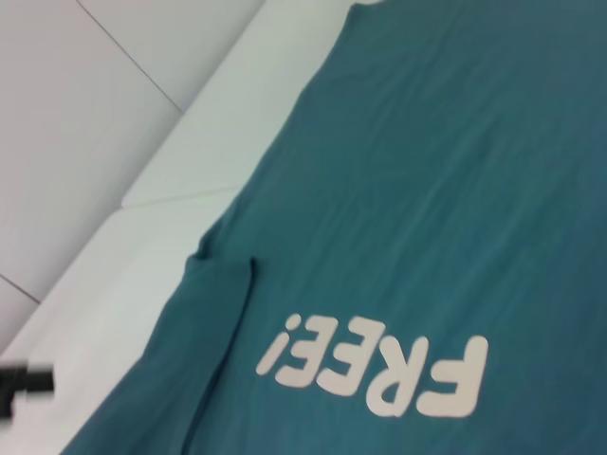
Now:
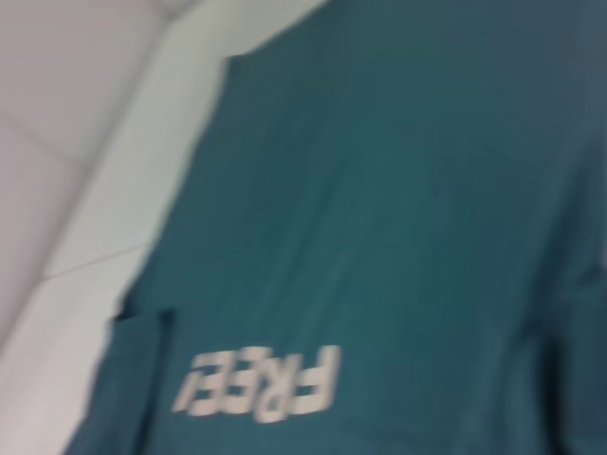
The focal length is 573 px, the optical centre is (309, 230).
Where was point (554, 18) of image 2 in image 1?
out of view
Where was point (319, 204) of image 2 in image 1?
[471, 170]
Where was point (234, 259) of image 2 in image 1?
[349, 217]
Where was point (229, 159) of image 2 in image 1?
[352, 110]
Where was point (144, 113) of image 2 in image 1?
[254, 56]
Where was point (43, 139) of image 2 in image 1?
[146, 64]
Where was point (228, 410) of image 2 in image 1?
[327, 388]
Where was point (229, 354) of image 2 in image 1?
[334, 321]
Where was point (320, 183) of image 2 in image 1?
[474, 146]
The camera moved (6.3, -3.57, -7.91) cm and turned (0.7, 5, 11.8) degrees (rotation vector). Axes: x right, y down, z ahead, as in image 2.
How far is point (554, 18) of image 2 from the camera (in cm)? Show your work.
Same point in image 1: out of view, so can't triangulate
Estimated depth ≈ 43.7 cm
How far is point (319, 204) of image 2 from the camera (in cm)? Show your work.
Same point in image 1: (471, 170)
Lens distortion: small
Without the rotation = (471, 170) rotated by (-0.7, -5, -11.8) degrees = (404, 152)
Parallax in x = 404 - 319 = 85 px
Pixels from centre = 404 - 309 = 95 px
Depth = (focal length × move right - pixels from centre × move ahead) / parallax = (573 × 6.3 - 95 × (-7.91)) / 85 = (3609.9 - (-751.45)) / 85 = 4361.35 / 85 = 51.3 cm
